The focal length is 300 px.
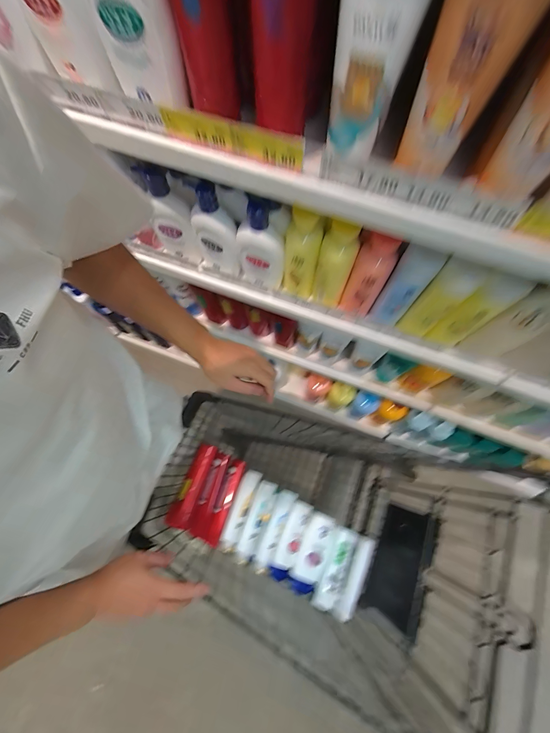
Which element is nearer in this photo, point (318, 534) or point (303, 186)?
point (303, 186)

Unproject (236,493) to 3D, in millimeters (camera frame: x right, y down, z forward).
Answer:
(-95, 318, 752)

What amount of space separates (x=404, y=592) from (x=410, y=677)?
0.12m

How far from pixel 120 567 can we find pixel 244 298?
1.734 ft

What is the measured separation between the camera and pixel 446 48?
31.2 cm

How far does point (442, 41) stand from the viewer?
12.02 inches

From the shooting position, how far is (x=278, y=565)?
706 mm

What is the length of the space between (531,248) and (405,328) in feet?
0.89

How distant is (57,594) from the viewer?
1.208 feet

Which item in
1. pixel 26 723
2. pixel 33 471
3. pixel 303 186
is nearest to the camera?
pixel 33 471

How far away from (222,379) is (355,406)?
0.70 meters

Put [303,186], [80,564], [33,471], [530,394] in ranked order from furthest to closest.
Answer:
1. [530,394]
2. [80,564]
3. [303,186]
4. [33,471]

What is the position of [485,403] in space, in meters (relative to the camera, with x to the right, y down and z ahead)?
(0.561, 0.099, 0.804)

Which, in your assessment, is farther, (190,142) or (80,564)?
(80,564)

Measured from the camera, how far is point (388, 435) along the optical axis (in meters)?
1.19

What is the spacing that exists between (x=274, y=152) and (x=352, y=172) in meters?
0.10

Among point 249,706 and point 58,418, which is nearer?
point 58,418

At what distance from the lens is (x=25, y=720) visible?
3.406 ft

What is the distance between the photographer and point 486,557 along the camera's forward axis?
0.47 metres

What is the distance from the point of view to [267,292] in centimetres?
65.9

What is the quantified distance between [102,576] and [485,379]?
29.19 inches

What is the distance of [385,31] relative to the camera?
0.801 ft

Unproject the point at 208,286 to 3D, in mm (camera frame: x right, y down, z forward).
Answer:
(-152, -183, 687)
